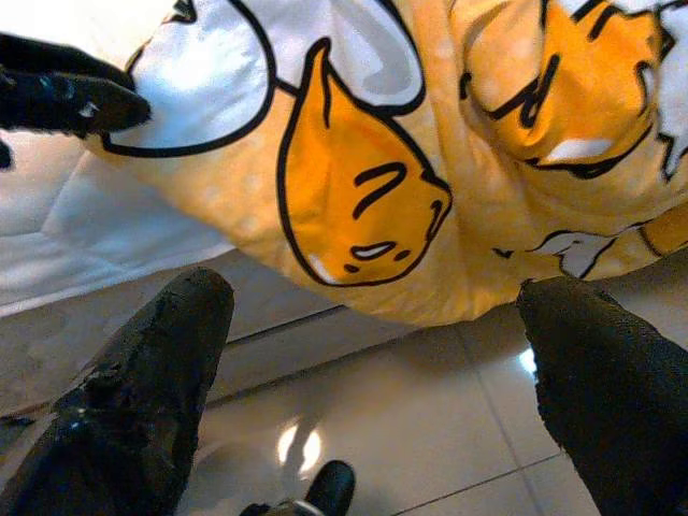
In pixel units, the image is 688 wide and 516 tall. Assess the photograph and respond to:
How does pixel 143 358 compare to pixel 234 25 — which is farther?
pixel 234 25

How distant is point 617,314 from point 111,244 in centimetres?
31.5

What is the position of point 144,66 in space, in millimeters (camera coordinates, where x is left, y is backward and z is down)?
(117, -259, -112)

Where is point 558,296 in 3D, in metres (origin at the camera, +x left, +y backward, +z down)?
(-0.044, -0.089, 0.009)

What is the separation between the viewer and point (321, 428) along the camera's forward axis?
729mm

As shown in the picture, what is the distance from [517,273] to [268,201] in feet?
1.003

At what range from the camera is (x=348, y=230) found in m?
0.290

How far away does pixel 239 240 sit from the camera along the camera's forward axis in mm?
294

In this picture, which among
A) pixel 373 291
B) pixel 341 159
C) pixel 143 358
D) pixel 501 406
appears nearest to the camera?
pixel 143 358

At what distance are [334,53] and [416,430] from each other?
24.93 inches

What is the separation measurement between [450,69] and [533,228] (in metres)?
0.168

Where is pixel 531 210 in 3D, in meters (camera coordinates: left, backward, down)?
(-0.146, -0.334, -0.034)

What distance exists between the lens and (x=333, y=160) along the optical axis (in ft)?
0.894

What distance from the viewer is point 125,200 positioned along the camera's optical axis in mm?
292

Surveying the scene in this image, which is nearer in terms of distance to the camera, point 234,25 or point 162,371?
point 162,371

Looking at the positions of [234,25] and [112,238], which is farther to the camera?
[112,238]

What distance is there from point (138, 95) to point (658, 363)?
10.89 inches

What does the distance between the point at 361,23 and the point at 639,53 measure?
17.2cm

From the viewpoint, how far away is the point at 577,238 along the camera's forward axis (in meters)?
0.423

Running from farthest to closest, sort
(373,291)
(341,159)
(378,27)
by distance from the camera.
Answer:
(373,291) > (341,159) > (378,27)

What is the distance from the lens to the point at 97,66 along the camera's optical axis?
22.9 centimetres

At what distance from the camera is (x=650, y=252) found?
1.798 feet

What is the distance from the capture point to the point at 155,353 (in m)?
0.068
